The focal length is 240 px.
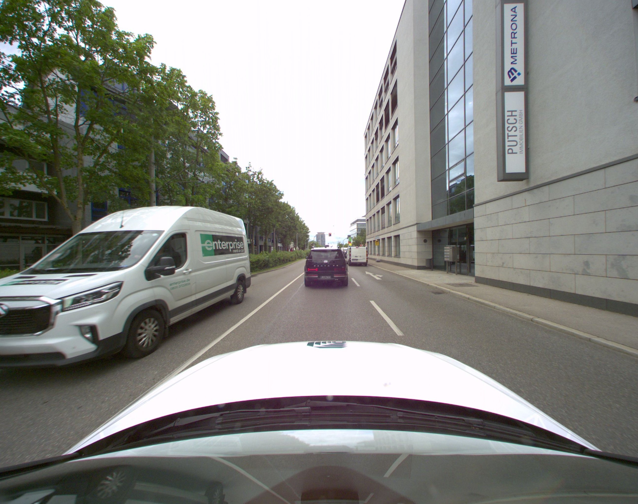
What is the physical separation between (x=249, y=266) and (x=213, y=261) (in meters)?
2.56

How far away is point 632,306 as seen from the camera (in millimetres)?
4964

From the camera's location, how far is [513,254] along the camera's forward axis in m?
8.17

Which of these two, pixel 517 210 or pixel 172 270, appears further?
pixel 517 210

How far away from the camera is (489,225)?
937 centimetres

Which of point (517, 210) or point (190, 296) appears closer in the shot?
point (190, 296)

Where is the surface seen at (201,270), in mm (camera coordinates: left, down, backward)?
(2708, 436, -5317)

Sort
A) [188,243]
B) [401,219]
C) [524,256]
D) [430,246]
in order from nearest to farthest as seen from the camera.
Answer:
[188,243]
[524,256]
[430,246]
[401,219]

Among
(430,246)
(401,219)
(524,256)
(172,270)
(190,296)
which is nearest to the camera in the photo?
(172,270)

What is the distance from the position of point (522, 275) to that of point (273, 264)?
19.0 m

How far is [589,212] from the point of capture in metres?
5.79

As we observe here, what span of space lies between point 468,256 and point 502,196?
191 inches

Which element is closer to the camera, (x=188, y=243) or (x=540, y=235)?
(x=188, y=243)

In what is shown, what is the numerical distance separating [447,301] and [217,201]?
23242 mm

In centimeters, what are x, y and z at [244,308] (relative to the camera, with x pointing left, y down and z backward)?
(220, 159, -668)

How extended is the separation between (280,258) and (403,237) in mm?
12727

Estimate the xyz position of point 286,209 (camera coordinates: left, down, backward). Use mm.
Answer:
(7930, -8741, -50909)

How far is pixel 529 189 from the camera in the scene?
7468 millimetres

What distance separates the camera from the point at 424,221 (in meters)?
17.1

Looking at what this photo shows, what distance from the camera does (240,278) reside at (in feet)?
24.5

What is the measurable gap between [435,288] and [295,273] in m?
9.89

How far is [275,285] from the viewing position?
36.9 feet

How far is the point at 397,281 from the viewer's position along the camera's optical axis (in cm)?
1176
